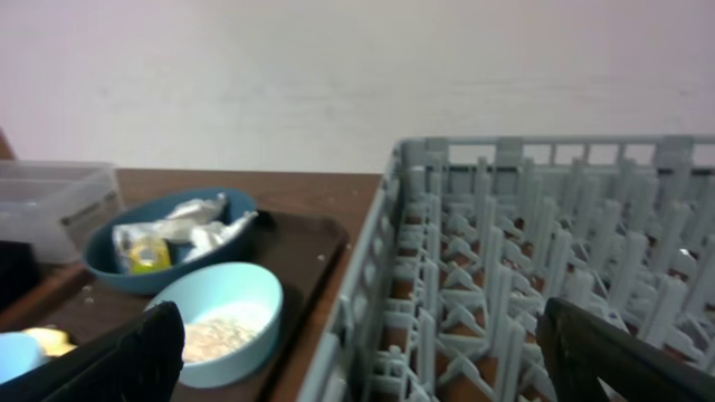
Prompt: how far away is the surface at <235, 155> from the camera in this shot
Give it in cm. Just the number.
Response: 71.5

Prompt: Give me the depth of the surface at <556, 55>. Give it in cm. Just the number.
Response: 49.9

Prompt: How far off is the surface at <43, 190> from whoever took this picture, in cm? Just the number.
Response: 59.2

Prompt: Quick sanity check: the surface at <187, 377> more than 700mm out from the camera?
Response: no

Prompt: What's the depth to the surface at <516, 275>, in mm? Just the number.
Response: 356

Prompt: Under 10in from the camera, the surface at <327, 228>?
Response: no

